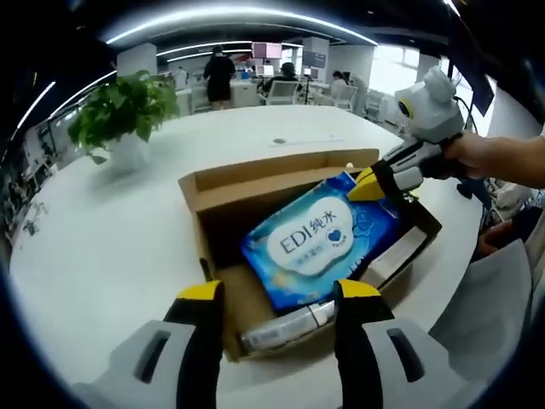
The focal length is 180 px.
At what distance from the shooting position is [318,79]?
3.221 m

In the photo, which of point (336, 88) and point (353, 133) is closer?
point (353, 133)

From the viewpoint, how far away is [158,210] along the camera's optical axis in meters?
0.298

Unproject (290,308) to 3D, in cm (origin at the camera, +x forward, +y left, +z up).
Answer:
(17.0, -1.2, -11.4)

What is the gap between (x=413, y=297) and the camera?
18.4cm

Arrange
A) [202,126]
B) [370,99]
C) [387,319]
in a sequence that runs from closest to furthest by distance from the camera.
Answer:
[387,319] → [202,126] → [370,99]

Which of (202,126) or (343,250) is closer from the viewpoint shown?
(343,250)

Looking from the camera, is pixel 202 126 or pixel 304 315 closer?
pixel 304 315

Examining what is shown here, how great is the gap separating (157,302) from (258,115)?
84.2 cm

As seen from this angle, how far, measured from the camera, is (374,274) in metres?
0.165

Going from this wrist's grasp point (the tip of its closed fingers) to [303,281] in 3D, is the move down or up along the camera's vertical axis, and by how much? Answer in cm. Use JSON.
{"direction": "down", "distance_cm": 3.4}

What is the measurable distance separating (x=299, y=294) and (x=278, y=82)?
2.623 m

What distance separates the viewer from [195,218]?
17.3 centimetres

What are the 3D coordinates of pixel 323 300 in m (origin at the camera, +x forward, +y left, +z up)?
(0.172, -0.048, -0.106)

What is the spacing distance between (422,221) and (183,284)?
1.155ft

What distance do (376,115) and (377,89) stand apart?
3.447ft

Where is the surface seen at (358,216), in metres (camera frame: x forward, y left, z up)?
(0.201, -0.094, -0.017)

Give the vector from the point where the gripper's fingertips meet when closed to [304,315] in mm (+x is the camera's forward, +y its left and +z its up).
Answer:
(33, -28, -65)

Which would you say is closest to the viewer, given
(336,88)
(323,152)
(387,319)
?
(387,319)

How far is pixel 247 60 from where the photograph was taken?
166.10 inches

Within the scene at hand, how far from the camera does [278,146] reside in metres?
0.521

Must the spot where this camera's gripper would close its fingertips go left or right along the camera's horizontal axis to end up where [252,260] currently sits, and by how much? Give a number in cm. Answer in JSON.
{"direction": "left", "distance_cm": 2.8}

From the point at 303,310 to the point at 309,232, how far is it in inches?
3.44

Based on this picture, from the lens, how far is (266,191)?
0.705 feet

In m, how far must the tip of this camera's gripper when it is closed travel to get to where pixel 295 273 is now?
0.068

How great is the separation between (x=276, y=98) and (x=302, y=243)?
8.891ft

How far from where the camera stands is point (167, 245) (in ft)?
0.795
